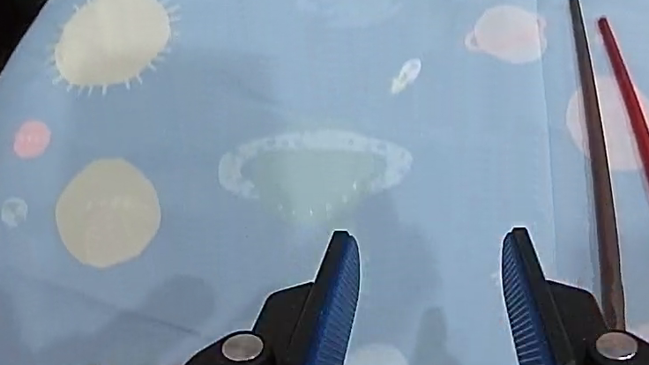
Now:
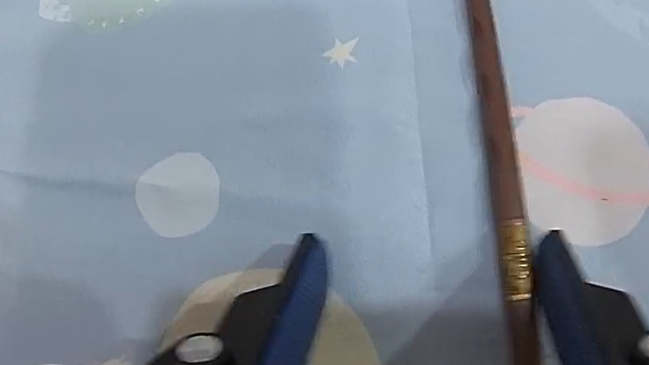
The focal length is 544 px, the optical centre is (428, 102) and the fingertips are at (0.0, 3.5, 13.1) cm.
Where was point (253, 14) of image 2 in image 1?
[433, 232]
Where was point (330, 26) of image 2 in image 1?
[495, 253]
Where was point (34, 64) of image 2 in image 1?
[219, 235]
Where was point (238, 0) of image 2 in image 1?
[419, 218]
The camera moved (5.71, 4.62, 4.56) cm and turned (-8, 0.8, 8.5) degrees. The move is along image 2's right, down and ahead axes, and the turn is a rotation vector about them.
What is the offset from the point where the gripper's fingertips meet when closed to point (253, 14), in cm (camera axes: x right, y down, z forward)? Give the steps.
Match in image 1: (433, 232)
Lens distortion: small
Corrected for the turn = (433, 232) rotated by (8, -0.8, -8.5) degrees = (439, 153)
Shift in x = 439 - 253 = 186 px
Pixels from centre = 439 - 428 = 11 px
Depth = (focal length · move right - pixels from centre · move ahead) / shift = (544 · 5.71 - 11 · 4.56) / 186 = (3106.24 - 50.16) / 186 = 3056.08 / 186 = 16.4 cm
Right of the camera ≈ -5.6 cm
Down from the camera ≈ -2.8 cm
From the fingertips = (right, down, depth) - fingertips = (-5.6, -2.8, 16.4) - (0.0, 3.5, 13.1) = (-5.6, -6.3, 3.3) cm
Between the fingers? no
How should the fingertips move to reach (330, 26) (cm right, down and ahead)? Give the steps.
Match in image 1: (495, 253)
Lens distortion: small
Corrected for the turn = (495, 253) rotated by (8, -0.8, -8.5) degrees = (501, 163)
Shift in x = 501 - 330 = 171 px
Pixels from centre = 501 - 428 = 73 px
Depth = (focal length · move right - pixels from centre · move ahead) / shift = (544 · 5.71 - 73 · 4.56) / 171 = (3106.24 - 332.88) / 171 = 2773.36 / 171 = 16.2 cm
Right of the camera = (x - centre x) · depth / focal length = (330 - 428) · 16.2 / 544 = -2.9 cm
Down from the camera = (y - centre y) · depth / focal length = (26 - 102) · 16.2 / 544 = -2.3 cm
From the fingertips = (right, down, depth) - fingertips = (-2.9, -2.3, 16.2) - (0.0, 3.5, 13.1) = (-2.9, -5.8, 3.1) cm
Between the fingers? no
